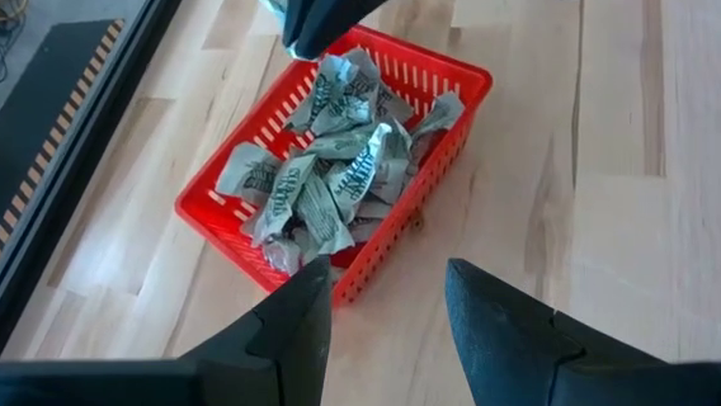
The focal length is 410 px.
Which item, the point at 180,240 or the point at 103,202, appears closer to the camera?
the point at 180,240

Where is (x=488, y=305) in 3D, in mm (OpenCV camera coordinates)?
(25, 20, 80)

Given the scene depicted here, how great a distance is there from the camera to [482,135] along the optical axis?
0.26 metres

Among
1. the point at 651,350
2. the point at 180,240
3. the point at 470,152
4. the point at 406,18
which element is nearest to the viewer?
the point at 651,350

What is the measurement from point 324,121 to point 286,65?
108mm

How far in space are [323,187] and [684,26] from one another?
0.790 feet

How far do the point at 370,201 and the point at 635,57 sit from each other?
186 mm

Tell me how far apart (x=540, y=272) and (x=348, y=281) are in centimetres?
10.4

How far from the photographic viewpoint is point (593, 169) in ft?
0.76

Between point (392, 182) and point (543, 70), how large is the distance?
0.13 metres

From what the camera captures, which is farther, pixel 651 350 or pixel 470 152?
pixel 470 152

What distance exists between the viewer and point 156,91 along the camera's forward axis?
0.35 metres

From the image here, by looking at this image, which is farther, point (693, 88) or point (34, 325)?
point (34, 325)

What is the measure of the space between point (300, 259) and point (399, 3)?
0.22 metres

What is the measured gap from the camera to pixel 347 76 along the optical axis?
0.24 m

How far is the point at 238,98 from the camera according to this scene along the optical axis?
1.069 feet

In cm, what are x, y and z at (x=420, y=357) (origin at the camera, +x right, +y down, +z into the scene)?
(3.1, 8.0, 21.4)

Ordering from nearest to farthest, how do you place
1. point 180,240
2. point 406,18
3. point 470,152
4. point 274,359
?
point 274,359, point 470,152, point 180,240, point 406,18

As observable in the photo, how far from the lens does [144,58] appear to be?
37.0 centimetres

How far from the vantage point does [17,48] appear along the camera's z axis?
2.06 meters

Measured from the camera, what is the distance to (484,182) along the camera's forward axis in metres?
0.24

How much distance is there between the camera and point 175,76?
1.168 feet

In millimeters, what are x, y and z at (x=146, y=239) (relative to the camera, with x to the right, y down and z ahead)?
(-155, 26, 293)
